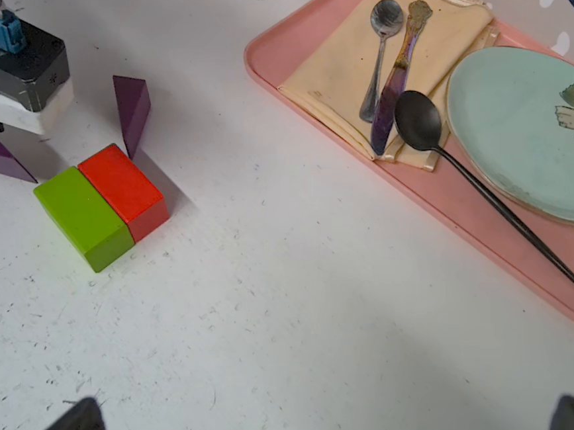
Input: Work out how far the teal plate is from the camera's viewpoint. (Unit: centimetres) Answer in JSON.
Output: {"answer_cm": 43.0}
Input: Quick one: the green brick or the knife, which is farther out from the camera? Answer in JSON.
Output: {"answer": "knife"}
Input: I'm wondering how far the green brick located at [91, 223] is from the teal plate located at [550, 135]. (Unit: centimetres) Answer in JSON.
Output: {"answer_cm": 39.8}
Input: What is the true length of the green brick, not its size in pixels, in centimetres? Answer in JSON.
Output: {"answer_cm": 6.7}
